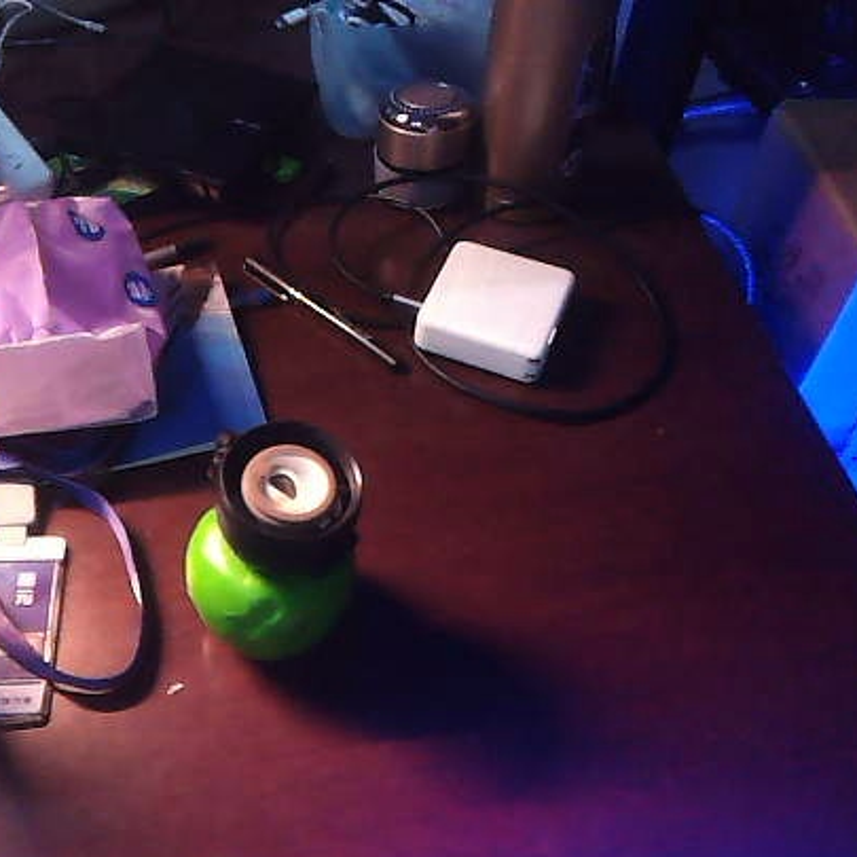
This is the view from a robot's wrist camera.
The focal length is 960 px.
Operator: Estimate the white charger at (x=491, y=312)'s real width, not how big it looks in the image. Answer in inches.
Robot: roughly 3.1 in
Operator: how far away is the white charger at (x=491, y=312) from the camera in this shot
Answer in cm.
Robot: Approximately 57.8 cm.
